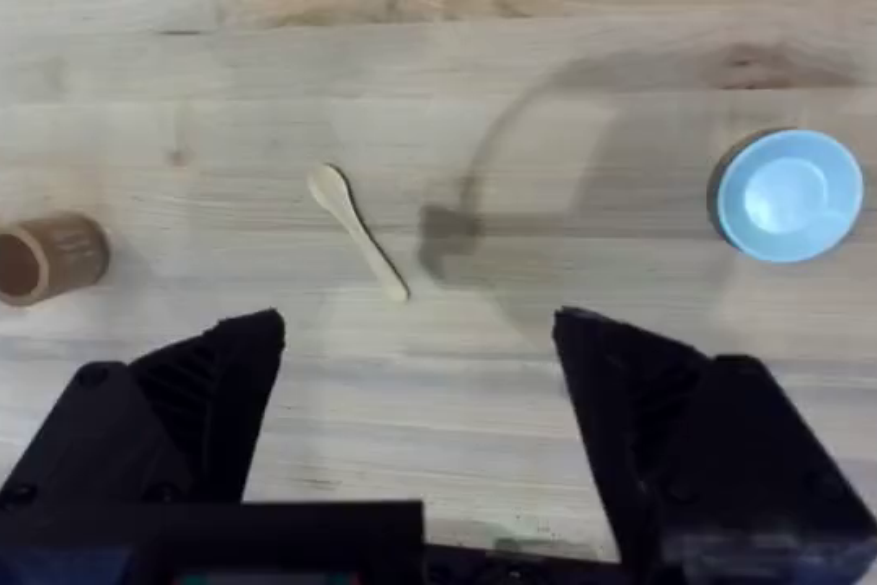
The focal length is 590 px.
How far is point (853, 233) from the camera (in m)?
0.367
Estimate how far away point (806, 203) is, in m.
0.362
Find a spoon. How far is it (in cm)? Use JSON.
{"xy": [356, 229], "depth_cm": 41.4}
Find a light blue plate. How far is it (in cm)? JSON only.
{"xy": [785, 194], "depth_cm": 36.3}
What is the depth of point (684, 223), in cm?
38.2
